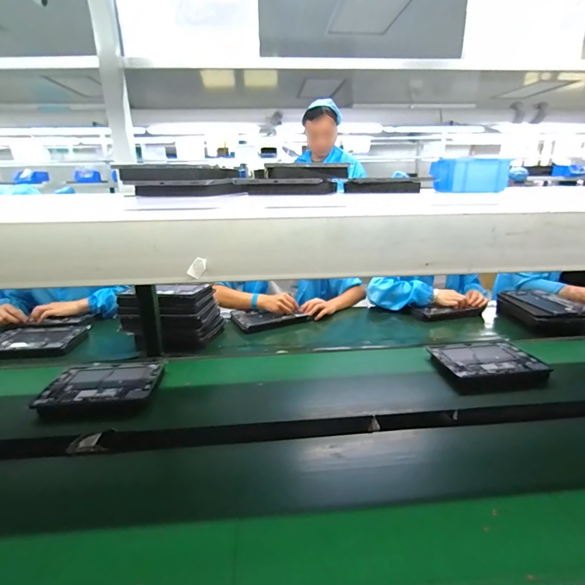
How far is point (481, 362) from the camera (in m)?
0.912
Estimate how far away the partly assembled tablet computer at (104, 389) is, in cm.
85.2
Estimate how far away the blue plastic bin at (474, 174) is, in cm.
71.9
